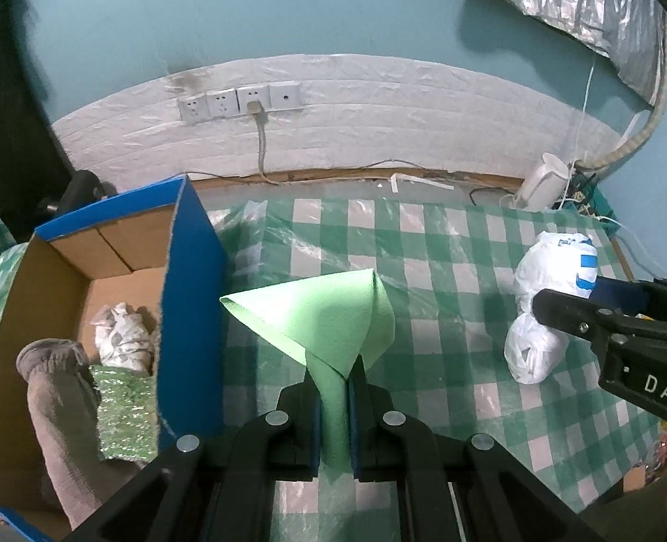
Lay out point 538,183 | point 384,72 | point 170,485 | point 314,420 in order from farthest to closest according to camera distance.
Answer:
1. point 538,183
2. point 384,72
3. point 314,420
4. point 170,485

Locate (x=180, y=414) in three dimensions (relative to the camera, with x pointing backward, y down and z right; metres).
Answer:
(-0.130, 0.079, -0.085)

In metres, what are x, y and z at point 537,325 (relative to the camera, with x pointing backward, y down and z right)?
(-0.124, 0.028, 0.109)

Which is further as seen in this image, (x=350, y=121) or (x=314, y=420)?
(x=350, y=121)

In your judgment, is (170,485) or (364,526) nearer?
(170,485)

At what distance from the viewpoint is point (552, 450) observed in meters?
0.19

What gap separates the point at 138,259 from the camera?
0.27m

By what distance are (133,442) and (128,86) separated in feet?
2.76

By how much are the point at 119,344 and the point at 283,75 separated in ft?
2.27

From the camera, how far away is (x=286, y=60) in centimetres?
56.6

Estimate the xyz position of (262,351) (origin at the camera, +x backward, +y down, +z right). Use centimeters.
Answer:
(-22.5, 6.6, -5.8)

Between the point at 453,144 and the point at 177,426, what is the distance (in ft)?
3.17

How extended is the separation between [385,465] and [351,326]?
5.0cm

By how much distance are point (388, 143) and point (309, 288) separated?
2.715 feet

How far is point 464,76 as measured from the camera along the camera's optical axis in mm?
600

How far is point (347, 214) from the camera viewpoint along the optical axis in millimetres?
313

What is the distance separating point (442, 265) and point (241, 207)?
0.764 ft

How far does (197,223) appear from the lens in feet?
0.70

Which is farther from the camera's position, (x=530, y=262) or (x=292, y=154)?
(x=292, y=154)

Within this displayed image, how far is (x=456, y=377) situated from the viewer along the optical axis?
0.798 feet

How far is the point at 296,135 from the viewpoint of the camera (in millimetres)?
763

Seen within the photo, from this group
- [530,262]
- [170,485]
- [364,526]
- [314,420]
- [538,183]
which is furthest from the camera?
[538,183]

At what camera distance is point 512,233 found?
327mm
